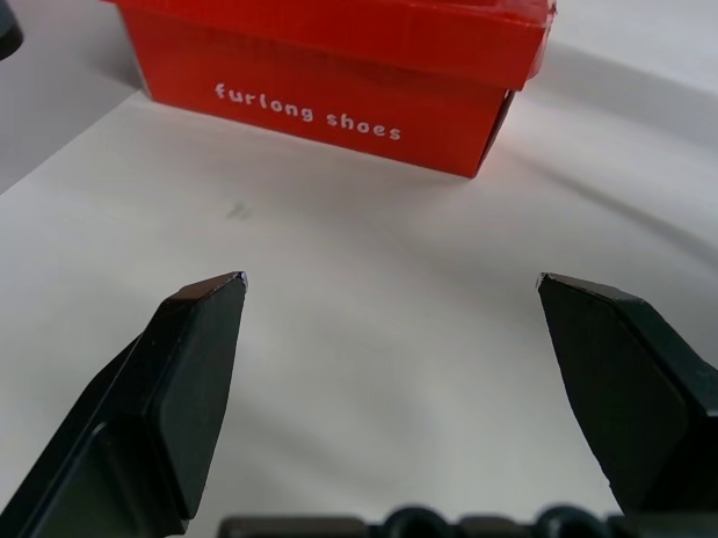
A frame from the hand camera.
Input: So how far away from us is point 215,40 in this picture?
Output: That's 21.5 cm.
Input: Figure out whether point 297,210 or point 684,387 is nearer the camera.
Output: Point 684,387 is the nearer one.
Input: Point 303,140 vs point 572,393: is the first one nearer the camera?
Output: No
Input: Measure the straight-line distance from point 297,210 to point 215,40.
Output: Somewhere around 9.2 cm.
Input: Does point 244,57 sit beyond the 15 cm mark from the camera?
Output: Yes
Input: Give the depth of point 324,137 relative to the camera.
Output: Estimated at 24.2 cm.
